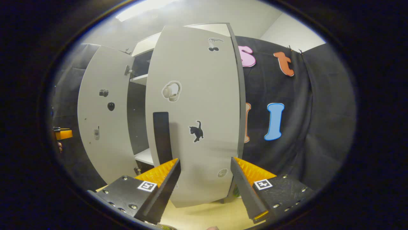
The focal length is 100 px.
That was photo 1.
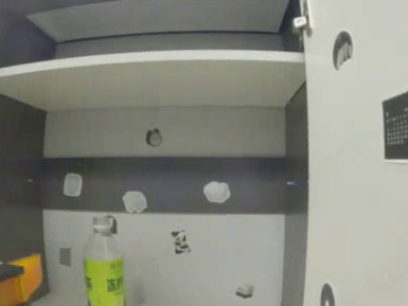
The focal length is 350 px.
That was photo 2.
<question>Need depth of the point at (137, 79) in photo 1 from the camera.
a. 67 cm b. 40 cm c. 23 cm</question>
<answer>b. 40 cm</answer>
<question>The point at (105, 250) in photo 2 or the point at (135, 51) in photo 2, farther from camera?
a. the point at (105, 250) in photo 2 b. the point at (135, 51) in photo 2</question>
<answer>b. the point at (135, 51) in photo 2</answer>
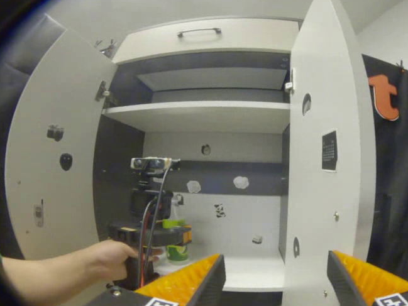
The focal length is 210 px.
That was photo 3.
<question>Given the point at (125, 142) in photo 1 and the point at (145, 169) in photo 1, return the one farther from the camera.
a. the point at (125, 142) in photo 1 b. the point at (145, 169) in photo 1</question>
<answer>b. the point at (145, 169) in photo 1</answer>
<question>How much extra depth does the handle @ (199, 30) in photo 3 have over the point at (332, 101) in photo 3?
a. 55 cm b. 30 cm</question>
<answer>b. 30 cm</answer>
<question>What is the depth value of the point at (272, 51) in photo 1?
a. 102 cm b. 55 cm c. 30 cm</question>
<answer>b. 55 cm</answer>
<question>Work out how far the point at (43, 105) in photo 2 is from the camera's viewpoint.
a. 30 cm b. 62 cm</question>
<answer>b. 62 cm</answer>
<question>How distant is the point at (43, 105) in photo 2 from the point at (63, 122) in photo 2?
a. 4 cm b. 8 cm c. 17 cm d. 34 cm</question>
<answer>b. 8 cm</answer>
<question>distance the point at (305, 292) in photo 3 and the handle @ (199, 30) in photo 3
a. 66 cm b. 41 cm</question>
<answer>a. 66 cm</answer>
